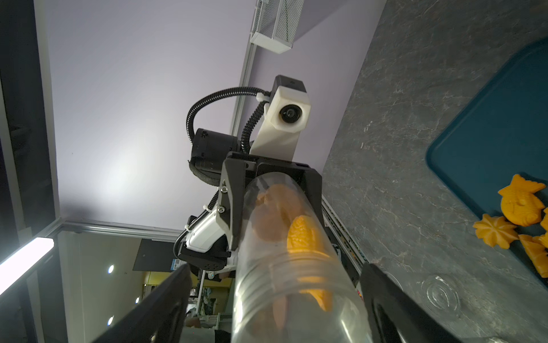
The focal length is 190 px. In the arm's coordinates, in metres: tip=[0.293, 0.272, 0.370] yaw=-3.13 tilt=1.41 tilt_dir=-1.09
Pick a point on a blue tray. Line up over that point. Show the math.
Blue tray: pixel (491, 144)
Going straight down, the gripper lands at: (321, 279)
Error right in the image ≈ -0.001 m
Error up in the image ≈ 0.190 m
Image right, in the arm's axes = (cos(yaw), sin(yaw)) = (cos(-3.13), sin(-3.13)) = (-1.000, -0.012)
Image up, in the arm's axes = (-sin(yaw), cos(yaw)) = (0.012, -1.000)
Move = error right × image right + error up × image up = -0.001 × (-1.000, -0.012) + 0.190 × (0.012, -1.000) = (0.003, -0.190) m
Goal = tip + move = (0.293, 0.272) + (0.003, -0.190) = (0.296, 0.082) m
Length of the move = √(0.003² + (-0.190)²) = 0.190 m
Lined up already (within 0.02 m)? 0.190 ≥ 0.02, so no
